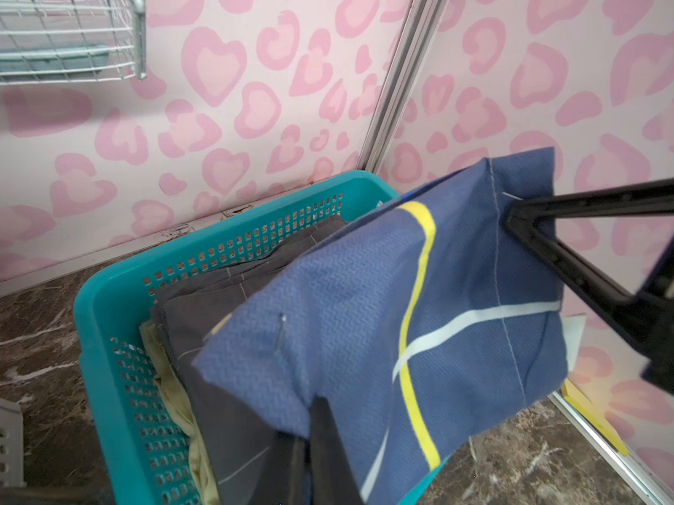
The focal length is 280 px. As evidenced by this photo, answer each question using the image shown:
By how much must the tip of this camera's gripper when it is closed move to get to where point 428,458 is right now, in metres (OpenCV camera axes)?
(0.058, 0.054, 0.064)

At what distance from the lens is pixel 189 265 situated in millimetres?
262

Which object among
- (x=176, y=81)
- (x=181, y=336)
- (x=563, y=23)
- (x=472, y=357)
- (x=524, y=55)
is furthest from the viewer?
(x=524, y=55)

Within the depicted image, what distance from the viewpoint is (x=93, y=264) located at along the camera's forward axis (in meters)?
0.33

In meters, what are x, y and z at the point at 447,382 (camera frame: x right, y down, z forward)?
(0.062, 0.070, 0.169)

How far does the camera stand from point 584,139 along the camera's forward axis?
0.35 metres

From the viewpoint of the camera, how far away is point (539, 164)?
16.0 cm

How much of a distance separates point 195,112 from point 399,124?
34.5 centimetres

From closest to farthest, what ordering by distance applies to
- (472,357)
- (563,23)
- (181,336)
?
(472,357), (181,336), (563,23)

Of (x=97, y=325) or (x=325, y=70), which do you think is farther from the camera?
(x=325, y=70)

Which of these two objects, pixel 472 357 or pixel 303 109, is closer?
pixel 472 357

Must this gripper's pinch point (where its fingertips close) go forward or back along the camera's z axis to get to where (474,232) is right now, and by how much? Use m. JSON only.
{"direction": "forward", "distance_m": 0.069}

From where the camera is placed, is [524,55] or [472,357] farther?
[524,55]

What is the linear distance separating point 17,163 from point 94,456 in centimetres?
25.7

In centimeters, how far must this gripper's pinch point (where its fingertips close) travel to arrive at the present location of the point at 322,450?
2.7

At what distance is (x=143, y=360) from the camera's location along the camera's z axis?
0.759 feet

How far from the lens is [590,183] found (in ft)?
1.19

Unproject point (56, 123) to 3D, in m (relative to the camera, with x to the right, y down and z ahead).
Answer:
(-0.252, -0.109, 0.228)

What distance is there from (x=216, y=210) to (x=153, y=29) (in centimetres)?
22.1

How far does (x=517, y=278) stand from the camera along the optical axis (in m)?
0.17

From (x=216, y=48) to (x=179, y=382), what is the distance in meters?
0.30

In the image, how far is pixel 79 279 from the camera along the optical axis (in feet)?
1.02

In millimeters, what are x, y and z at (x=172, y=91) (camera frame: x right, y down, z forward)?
(-170, -155, 274)

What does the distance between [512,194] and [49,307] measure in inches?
17.39

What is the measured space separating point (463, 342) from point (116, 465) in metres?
0.22

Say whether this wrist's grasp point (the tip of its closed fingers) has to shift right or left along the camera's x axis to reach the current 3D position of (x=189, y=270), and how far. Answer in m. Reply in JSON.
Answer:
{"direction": "left", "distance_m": 0.136}

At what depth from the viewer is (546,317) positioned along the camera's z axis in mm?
181
